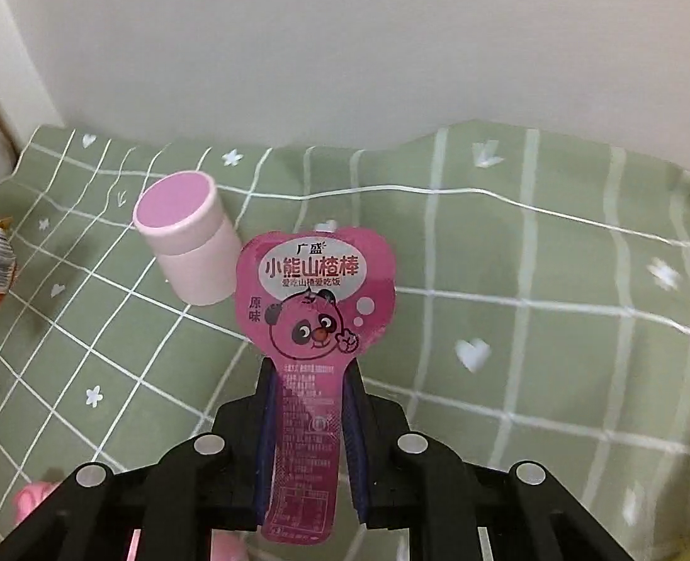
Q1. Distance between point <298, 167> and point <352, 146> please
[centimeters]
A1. 3.9 centimetres

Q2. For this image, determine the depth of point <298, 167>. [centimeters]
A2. 24.8 centimetres

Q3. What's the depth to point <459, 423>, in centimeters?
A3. 16.0 centimetres

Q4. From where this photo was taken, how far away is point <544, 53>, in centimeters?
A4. 15.1 centimetres

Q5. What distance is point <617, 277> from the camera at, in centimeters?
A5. 13.6 centimetres

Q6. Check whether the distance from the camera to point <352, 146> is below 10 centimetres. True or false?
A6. false

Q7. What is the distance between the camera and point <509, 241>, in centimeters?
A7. 15.7 centimetres

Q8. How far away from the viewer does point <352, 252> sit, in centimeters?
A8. 12.1 centimetres

